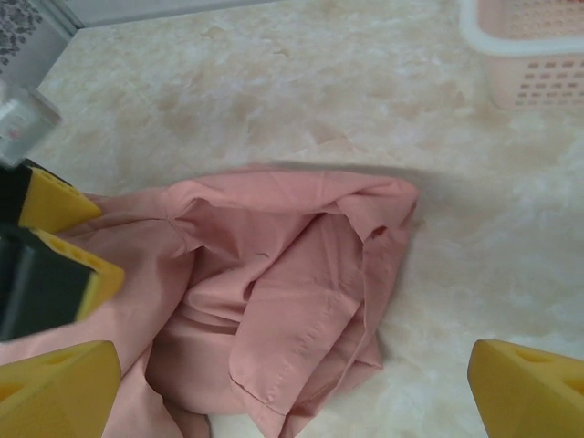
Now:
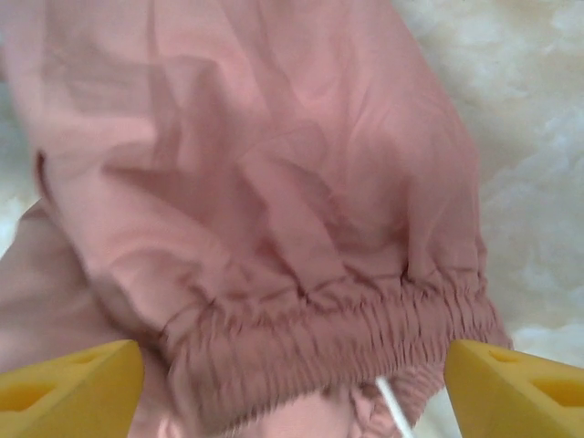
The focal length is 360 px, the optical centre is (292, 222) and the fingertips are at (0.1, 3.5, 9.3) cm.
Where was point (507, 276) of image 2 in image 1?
[497, 299]
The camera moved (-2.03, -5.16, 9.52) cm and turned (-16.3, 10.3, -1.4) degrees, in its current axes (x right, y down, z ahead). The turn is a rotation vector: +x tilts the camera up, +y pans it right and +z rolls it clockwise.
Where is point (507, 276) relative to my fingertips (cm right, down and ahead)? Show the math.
Match in image 1: (497, 299)
Lens distortion: small
With the camera's turn undone = (497, 299) rotated by (16.3, -10.3, 1.4) degrees = (415, 197)
Shift in x = 415 - 507 = -92 px
Pixels from centre = 415 - 292 = 123 px
Depth = (focal length * move right - pixels from centre * move ahead) / shift = (360 * (-2.03) - 123 * 9.52) / (-92) = (-730.8 - 1170.96) / (-92) = -1901.76 / (-92) = 20.7 cm
Right of the camera = (x - centre x) * depth / focal length = (507 - 292) * 20.7 / 360 = 12.4 cm
Down from the camera = (y - centre y) * depth / focal length = (276 - 222) * 20.7 / 360 = 3.1 cm
Offset = (right, down, depth) - fingertips = (12.4, 3.1, 20.7) - (0.1, 3.5, 9.3) = (12.3, -0.4, 11.4) cm
Between the fingers? no
